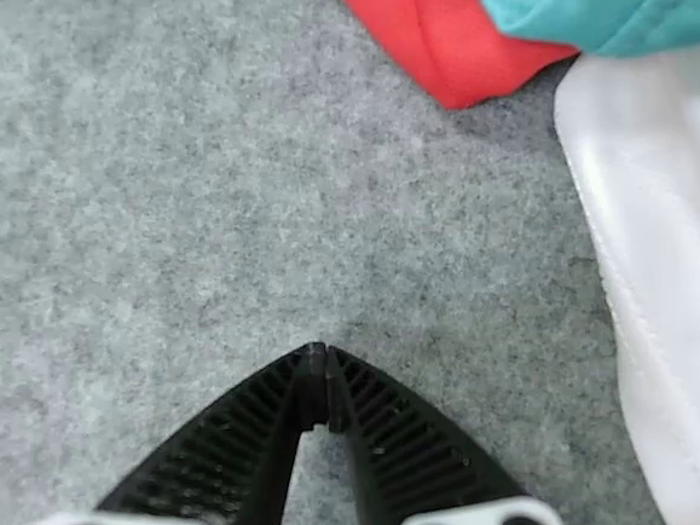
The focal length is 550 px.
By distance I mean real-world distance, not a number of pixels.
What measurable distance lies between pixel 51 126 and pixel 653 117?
0.543 feet

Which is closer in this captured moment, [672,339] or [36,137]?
[672,339]

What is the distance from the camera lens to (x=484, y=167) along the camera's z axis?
14.9 cm

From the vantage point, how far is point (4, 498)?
0.154 metres

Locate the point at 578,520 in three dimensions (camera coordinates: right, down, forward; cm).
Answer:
(5.8, 6.5, 14.0)

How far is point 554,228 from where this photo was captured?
14.7cm

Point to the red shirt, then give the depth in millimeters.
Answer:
(455, 45), 142 millimeters

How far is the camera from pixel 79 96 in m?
0.161

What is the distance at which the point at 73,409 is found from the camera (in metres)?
0.154

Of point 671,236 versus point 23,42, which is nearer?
point 671,236

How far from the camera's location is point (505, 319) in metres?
0.146

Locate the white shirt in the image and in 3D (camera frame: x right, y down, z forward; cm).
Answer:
[661, 282], at (7.7, 0.5, 13.8)

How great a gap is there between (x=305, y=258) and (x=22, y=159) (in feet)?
0.292

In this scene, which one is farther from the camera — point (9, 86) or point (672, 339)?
point (9, 86)

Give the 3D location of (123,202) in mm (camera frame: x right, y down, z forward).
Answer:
(-65, -17, 157)

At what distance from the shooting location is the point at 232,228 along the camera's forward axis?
6.07 inches

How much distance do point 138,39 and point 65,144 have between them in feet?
0.122

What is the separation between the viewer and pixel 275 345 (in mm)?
151

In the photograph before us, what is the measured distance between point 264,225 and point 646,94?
105mm
